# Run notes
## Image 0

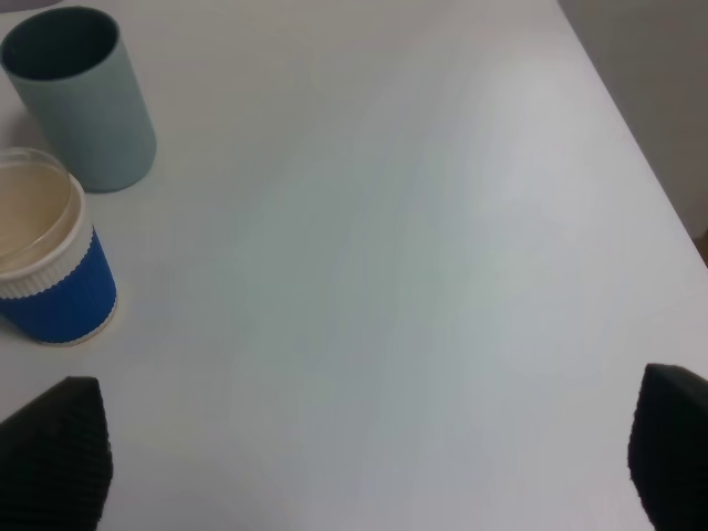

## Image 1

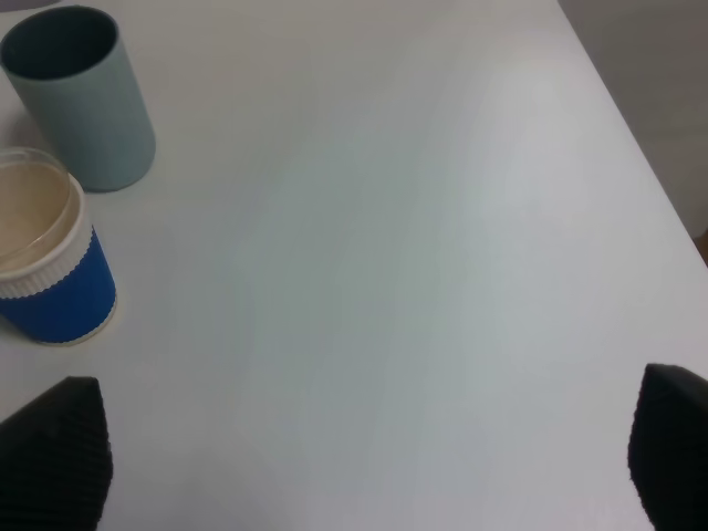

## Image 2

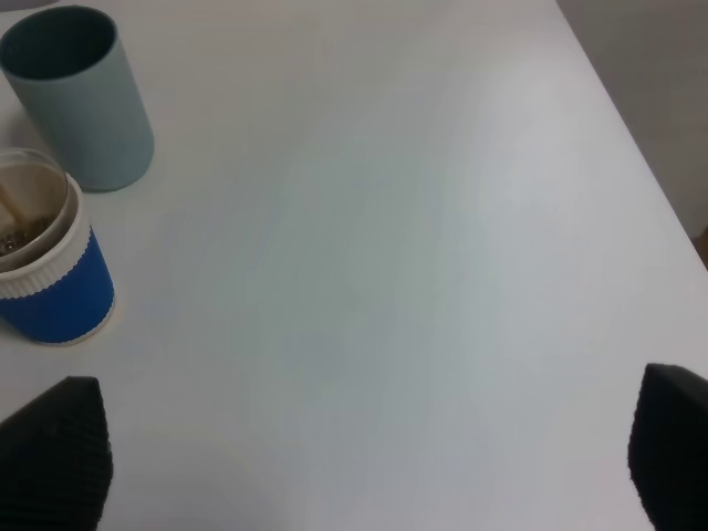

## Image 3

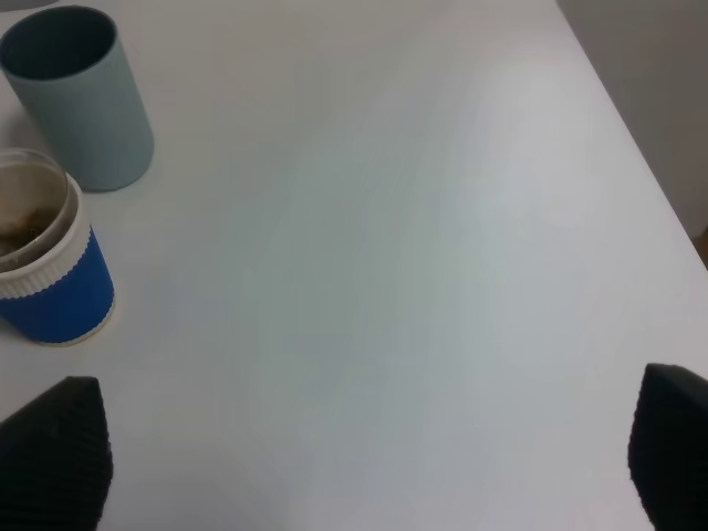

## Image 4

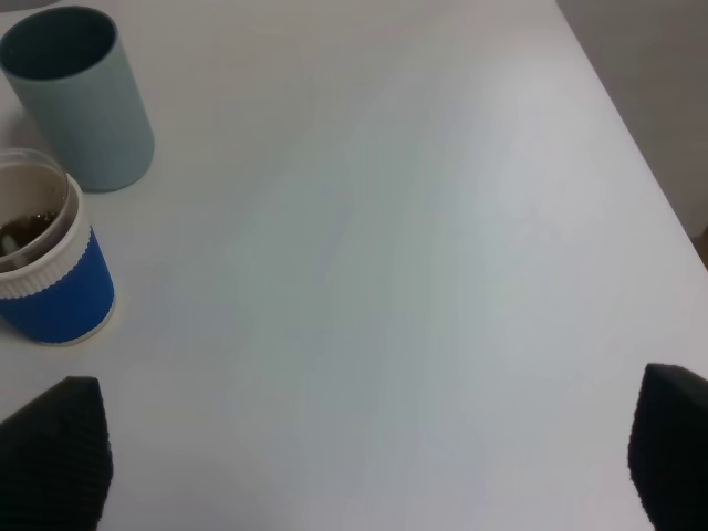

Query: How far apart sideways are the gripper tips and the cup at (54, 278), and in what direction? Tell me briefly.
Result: Should be 150 millimetres to the left.
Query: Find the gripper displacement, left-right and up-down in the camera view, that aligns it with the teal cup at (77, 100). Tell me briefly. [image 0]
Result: 161 millimetres to the left and 16 millimetres up, then it's aligned.
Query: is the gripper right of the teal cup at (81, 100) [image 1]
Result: yep
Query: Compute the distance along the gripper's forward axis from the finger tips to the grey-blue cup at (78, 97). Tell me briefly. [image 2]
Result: 297 millimetres or so.
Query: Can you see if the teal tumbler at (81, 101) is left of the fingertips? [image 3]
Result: yep
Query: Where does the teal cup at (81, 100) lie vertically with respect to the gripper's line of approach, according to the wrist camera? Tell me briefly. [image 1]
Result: 16 millimetres up relative to the gripper axis.
